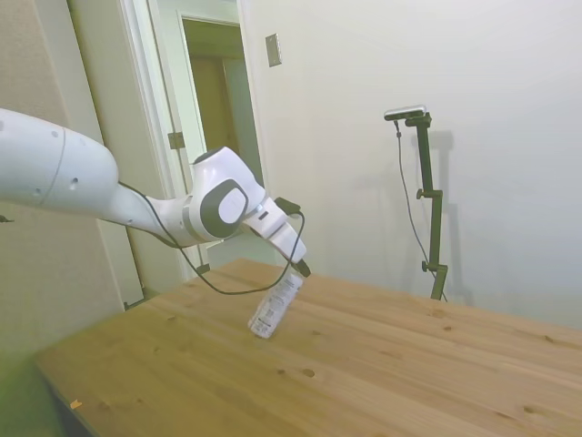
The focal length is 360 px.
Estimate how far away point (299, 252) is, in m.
0.690
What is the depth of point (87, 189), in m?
0.450
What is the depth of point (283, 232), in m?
0.675
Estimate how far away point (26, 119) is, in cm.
41.5
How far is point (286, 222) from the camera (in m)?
0.681
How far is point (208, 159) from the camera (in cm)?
63.3
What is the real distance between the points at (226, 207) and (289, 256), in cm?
15.9
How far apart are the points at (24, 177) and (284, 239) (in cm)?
40.5
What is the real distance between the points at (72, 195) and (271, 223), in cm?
32.6
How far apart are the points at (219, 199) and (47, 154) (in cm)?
24.9
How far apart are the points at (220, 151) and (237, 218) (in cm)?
12.7
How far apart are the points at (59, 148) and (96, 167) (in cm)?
4.4
